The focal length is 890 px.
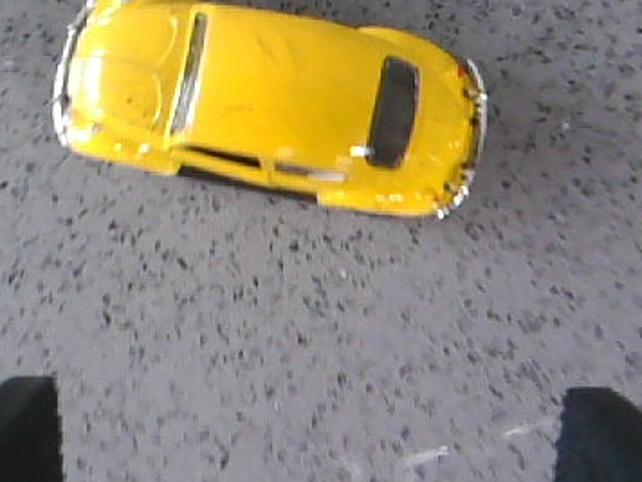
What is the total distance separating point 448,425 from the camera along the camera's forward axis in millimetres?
238

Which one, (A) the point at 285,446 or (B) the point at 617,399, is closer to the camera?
(B) the point at 617,399

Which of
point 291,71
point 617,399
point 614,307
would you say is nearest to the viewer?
point 617,399

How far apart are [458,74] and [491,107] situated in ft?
0.07

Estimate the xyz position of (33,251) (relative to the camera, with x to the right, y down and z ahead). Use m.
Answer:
(-0.080, 0.003, 0.248)

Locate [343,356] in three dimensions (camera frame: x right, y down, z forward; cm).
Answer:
(0.6, 3.1, 24.1)

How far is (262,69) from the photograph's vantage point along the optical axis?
209 millimetres

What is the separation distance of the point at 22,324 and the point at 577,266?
153mm

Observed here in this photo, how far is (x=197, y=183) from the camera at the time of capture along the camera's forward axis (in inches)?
9.70

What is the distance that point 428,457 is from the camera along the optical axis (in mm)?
238

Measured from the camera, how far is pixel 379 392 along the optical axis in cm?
24.0

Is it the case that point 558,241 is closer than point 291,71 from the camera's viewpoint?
No

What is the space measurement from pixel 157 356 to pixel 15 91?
8.5 cm

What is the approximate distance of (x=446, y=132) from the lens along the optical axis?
220 mm

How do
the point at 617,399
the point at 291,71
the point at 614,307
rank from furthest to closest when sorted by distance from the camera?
the point at 614,307 > the point at 291,71 > the point at 617,399

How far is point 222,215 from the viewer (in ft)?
0.81

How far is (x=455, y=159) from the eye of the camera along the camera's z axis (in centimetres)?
22.4

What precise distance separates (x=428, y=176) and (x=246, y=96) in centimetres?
4.9

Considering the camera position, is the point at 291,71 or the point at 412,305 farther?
the point at 412,305

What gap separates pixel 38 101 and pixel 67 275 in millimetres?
50

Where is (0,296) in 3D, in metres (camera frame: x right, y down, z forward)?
(-0.089, 0.016, 0.248)

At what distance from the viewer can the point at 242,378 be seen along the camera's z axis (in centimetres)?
24.2

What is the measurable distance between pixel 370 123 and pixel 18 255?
4.25 inches
